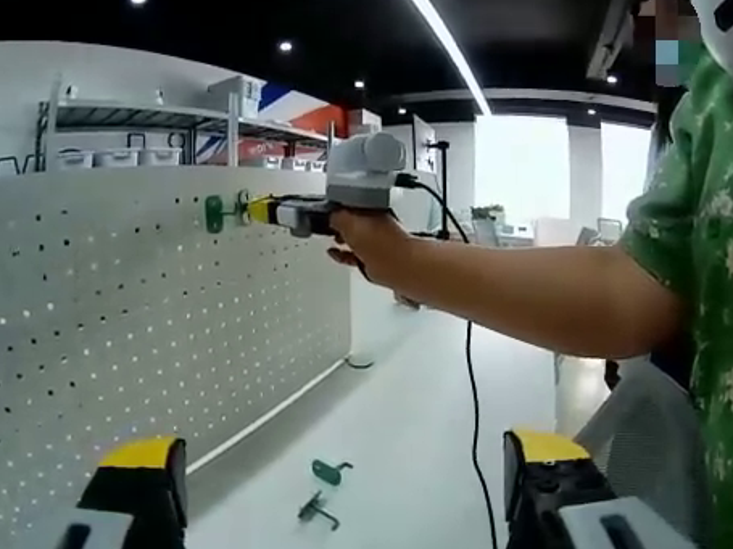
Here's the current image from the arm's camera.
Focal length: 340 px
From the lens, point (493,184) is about 17.6 feet away.
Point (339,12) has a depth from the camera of 8.5 feet.
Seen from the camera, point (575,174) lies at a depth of 15.8 feet.
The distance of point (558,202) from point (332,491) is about 19.2 feet.
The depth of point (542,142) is 16.3 feet.
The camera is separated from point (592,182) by 15.5 feet.
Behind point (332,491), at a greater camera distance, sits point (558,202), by 15.2 feet.
